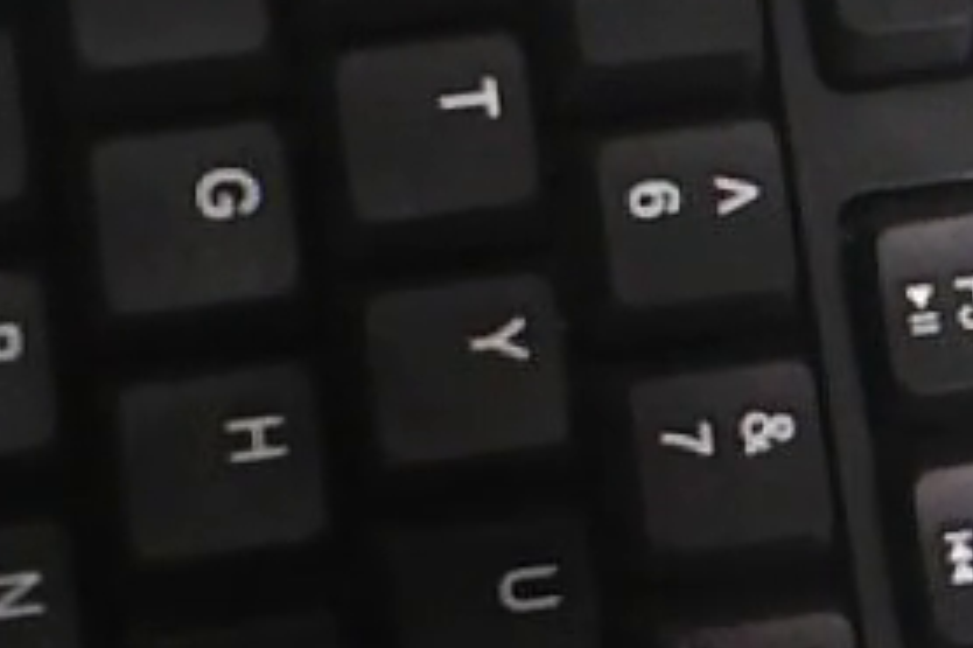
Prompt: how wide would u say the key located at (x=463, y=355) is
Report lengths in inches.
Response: 0.6 in

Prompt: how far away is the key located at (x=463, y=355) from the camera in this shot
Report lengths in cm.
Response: 12.8 cm

